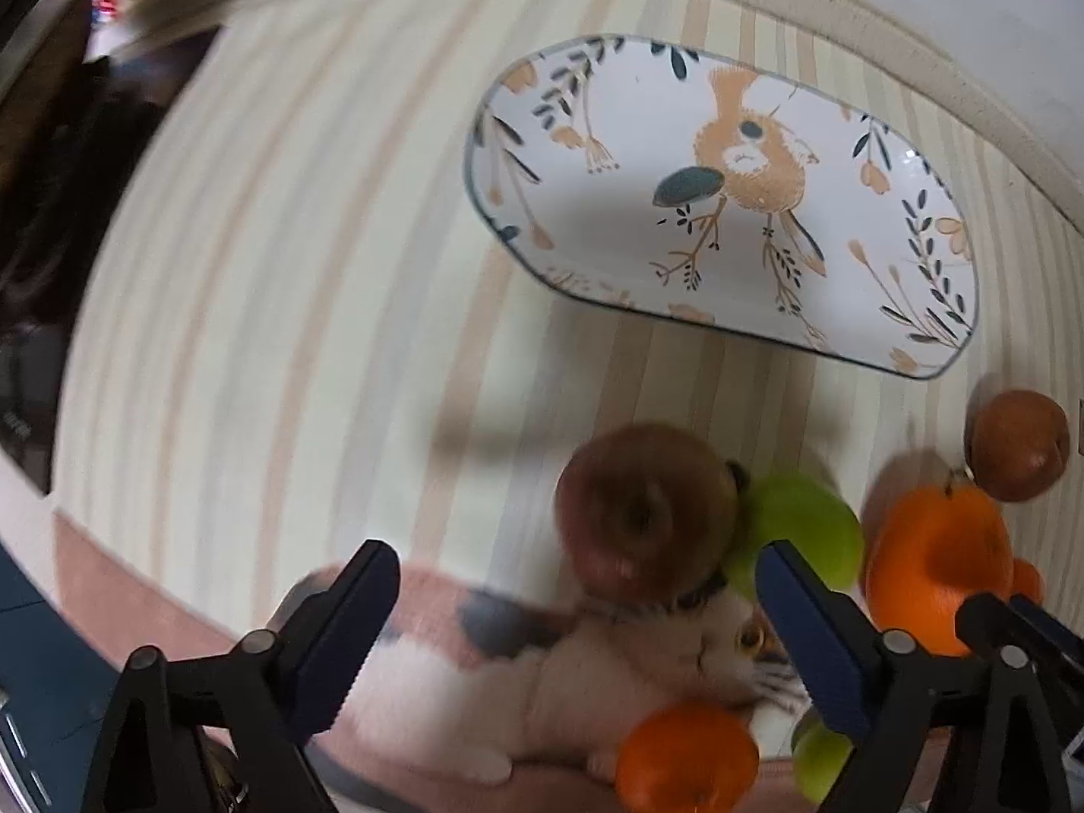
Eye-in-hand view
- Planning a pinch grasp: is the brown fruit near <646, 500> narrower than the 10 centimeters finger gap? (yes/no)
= Yes.
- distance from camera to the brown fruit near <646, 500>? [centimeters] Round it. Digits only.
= 14
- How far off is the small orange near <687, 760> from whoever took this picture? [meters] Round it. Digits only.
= 0.15
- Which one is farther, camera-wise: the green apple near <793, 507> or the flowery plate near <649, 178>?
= flowery plate
